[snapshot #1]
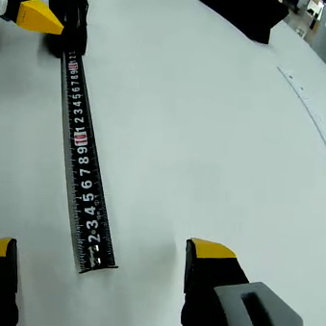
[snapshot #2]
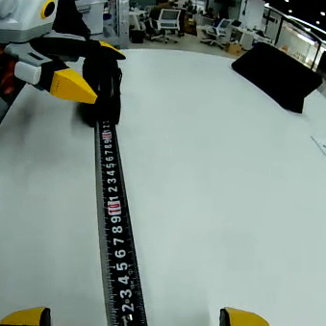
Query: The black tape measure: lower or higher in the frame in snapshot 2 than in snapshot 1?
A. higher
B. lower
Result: B
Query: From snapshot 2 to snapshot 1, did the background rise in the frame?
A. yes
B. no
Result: A
